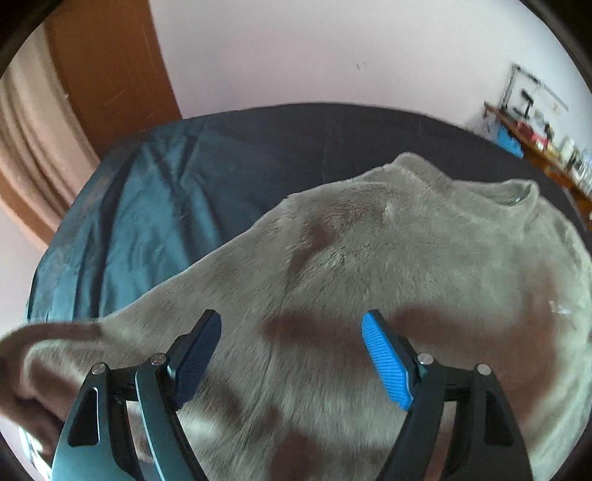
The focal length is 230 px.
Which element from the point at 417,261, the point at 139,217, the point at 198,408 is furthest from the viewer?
the point at 139,217

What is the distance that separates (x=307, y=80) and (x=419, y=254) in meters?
1.408

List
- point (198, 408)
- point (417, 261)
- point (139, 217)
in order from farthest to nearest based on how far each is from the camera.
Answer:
point (139, 217)
point (417, 261)
point (198, 408)

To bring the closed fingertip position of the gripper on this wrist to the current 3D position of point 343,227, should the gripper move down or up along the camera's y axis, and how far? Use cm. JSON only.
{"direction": "up", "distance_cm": 5.6}

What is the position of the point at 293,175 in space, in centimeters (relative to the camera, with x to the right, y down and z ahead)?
(0.4, -9.5, 26.1)

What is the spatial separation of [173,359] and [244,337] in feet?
0.218

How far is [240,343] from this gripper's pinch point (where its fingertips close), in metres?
0.037

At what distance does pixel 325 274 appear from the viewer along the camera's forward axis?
0.153 metres

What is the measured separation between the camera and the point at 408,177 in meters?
0.190

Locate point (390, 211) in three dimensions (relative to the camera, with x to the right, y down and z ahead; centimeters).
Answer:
(8.6, -3.7, 17.9)

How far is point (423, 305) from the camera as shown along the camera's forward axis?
144 millimetres

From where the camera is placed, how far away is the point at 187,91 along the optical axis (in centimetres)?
118.3

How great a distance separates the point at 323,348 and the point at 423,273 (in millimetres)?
97

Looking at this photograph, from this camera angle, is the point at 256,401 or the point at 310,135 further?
the point at 310,135

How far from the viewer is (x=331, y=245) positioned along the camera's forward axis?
164 millimetres

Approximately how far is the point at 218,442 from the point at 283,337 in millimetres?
83

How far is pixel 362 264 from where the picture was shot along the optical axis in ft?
0.520

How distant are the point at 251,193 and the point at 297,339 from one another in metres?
0.178

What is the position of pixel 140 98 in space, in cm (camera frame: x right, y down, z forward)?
(-93.3, -96.7, 91.5)

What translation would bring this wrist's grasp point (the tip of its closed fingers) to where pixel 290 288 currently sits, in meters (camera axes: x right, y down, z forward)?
(0.000, -0.012, 0.017)

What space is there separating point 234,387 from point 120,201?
0.319 meters

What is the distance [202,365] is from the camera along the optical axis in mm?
83

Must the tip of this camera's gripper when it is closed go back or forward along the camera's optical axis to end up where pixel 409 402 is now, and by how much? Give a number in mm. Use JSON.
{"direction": "back", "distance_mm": 75}

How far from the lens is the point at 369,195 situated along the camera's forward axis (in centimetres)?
18.1

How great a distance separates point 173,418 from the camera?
47 mm

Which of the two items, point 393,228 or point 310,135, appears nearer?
point 393,228

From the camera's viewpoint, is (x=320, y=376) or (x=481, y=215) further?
(x=481, y=215)
